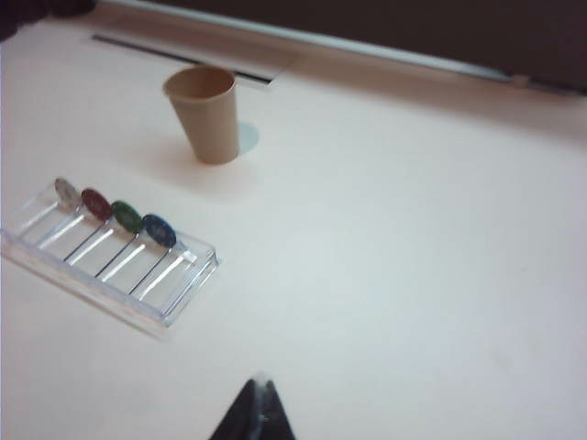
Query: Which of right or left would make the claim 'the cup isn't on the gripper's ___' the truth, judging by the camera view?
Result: right
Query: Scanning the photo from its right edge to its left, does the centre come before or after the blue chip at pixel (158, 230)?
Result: before
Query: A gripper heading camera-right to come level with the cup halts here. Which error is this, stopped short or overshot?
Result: overshot
